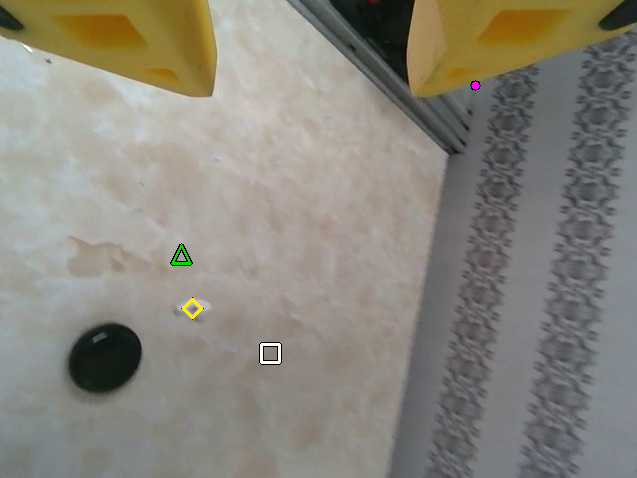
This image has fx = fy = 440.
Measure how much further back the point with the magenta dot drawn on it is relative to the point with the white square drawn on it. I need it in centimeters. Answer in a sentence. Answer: With the point with the white square drawn on it set to zero depth, the point with the magenta dot drawn on it sits at 34.5cm.
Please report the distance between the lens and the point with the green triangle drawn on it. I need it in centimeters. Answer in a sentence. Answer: By my estimate, the point with the green triangle drawn on it is 35.5cm from the camera.
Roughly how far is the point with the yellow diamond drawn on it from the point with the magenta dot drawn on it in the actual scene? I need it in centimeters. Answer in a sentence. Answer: A straight line from the point with the yellow diamond drawn on it to the point with the magenta dot drawn on it would be 67.0cm long.
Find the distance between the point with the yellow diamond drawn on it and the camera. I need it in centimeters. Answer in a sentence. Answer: The point with the yellow diamond drawn on it has a depth from the camera of 36.8cm.
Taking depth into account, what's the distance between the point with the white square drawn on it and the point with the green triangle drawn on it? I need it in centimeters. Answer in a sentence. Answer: distance from the point with the white square drawn on it to the point with the green triangle drawn on it is roughly 15.3cm
